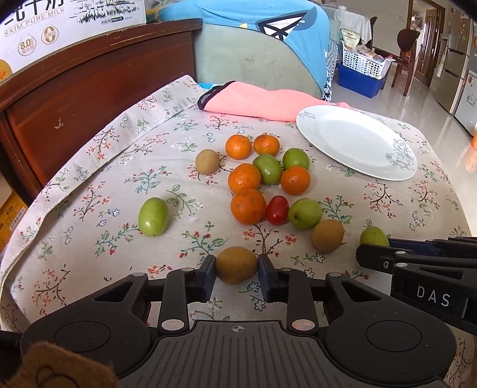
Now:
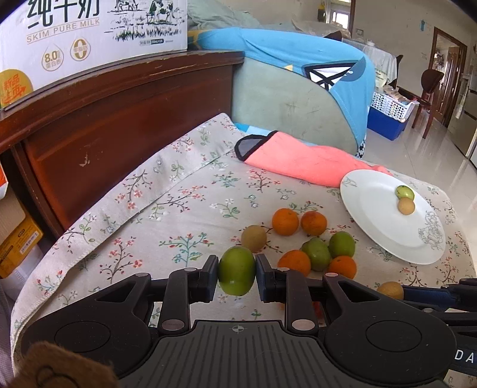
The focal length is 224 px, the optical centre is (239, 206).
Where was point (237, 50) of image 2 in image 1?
[194, 17]
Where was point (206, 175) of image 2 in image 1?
[169, 125]
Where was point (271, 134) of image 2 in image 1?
[228, 83]
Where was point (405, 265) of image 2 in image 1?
[371, 181]
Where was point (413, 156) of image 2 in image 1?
[394, 112]
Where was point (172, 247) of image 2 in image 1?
[135, 181]
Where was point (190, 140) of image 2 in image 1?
[153, 98]
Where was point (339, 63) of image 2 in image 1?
[290, 14]
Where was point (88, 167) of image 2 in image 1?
[62, 129]
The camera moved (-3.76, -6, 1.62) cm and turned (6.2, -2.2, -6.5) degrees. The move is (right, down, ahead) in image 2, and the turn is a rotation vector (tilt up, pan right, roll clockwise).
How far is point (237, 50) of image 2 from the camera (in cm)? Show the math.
Match in image 1: (194, 17)
Lens distortion: too large to triangulate
Depth: about 41.4 cm
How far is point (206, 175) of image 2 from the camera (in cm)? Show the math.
Match in image 1: (169, 125)
Lens distortion: too large to triangulate
Depth: about 33.9 cm
